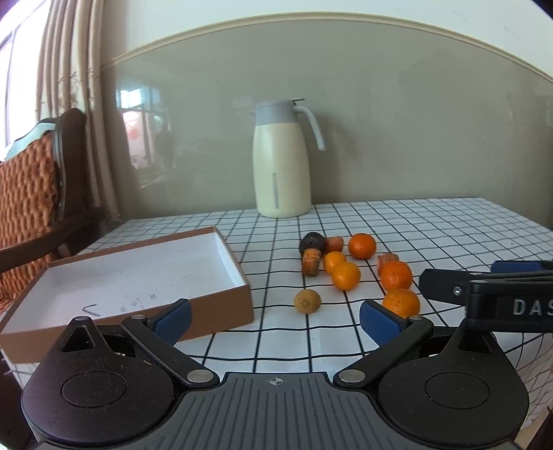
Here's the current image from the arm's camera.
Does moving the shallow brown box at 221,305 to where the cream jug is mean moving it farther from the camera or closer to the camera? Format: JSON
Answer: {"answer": "farther"}
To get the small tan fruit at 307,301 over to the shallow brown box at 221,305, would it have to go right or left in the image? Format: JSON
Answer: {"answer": "left"}
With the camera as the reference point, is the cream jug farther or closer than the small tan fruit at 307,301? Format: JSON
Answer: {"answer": "farther"}
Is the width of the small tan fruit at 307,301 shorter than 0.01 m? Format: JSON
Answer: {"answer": false}
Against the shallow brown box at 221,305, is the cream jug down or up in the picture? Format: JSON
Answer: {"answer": "up"}
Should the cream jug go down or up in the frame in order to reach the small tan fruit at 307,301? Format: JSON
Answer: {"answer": "down"}
